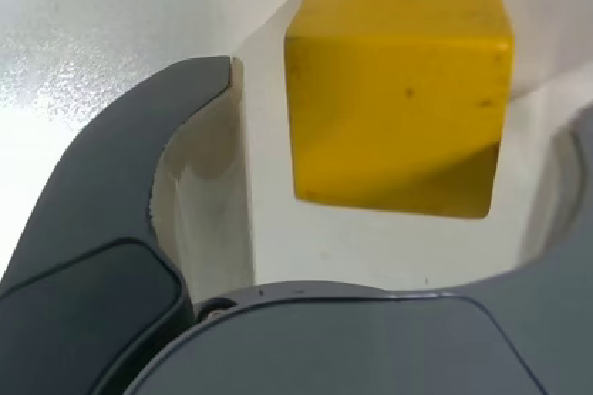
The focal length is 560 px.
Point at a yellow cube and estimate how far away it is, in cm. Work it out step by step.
Position in the image: (398, 108)
Edge pixels: (287, 95), (508, 95)
Size in the image = 508 - 287 = 221 px
Physical size ≈ 3.8 cm
Depth = focal length * physical size / size in the image = 560 * 3.8 / 221 = 9.6 cm
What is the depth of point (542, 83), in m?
0.132
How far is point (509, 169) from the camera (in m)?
0.146
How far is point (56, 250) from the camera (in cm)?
7.4
